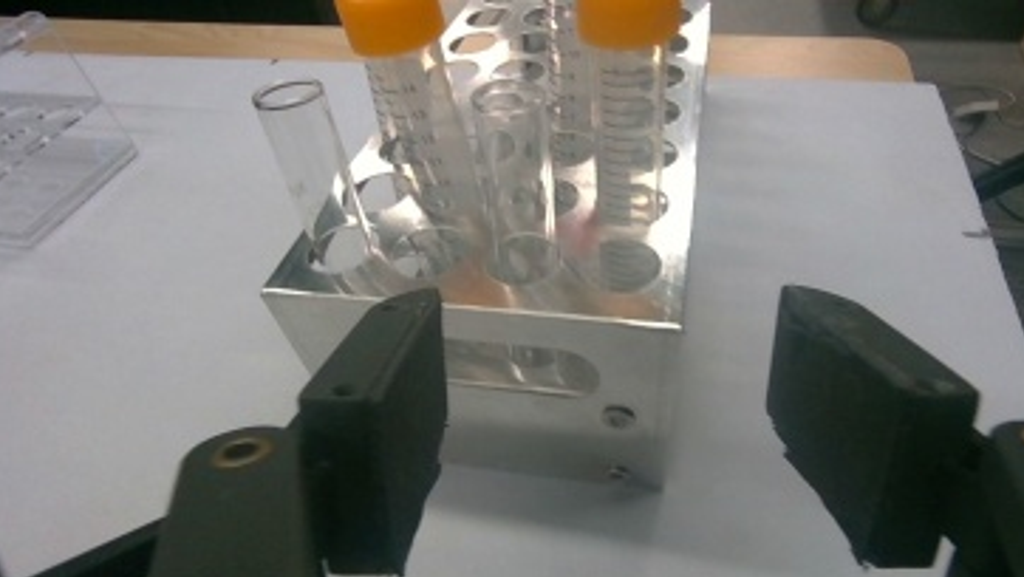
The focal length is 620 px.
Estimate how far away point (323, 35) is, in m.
0.476
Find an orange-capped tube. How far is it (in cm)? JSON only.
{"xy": [391, 29], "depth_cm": 12.4}
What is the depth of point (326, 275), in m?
0.151
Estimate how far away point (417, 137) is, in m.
0.145
